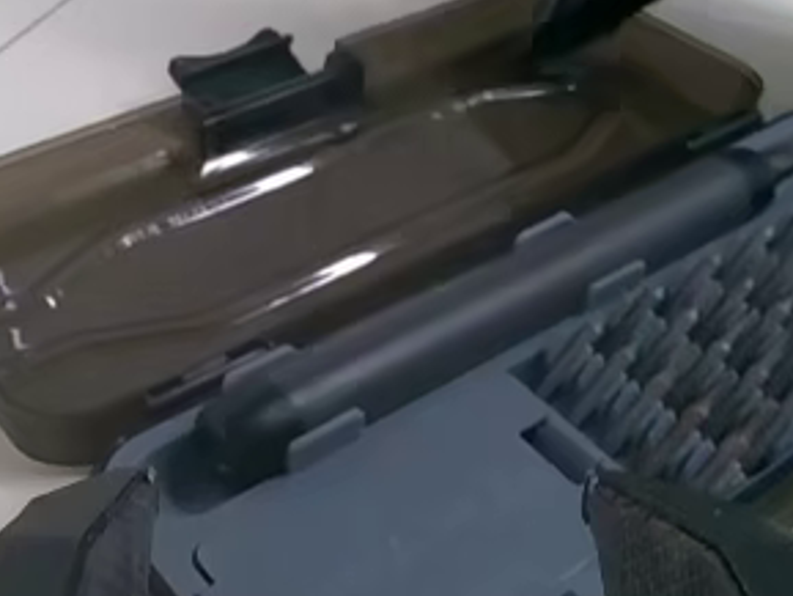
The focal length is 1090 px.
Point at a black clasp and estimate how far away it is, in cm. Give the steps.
Pixel: (248, 94)
Opposite edges: (188, 110), (352, 55)
Apparent span = √((352 - 188)² + (110 - 55)²) = 173 px
True span ≈ 4.6 cm
Depth = focal length × true span / apparent span = 1090 × 4.6 / 173 = 29.0 cm
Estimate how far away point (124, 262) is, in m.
0.237
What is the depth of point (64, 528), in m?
0.081
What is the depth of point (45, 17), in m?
0.333
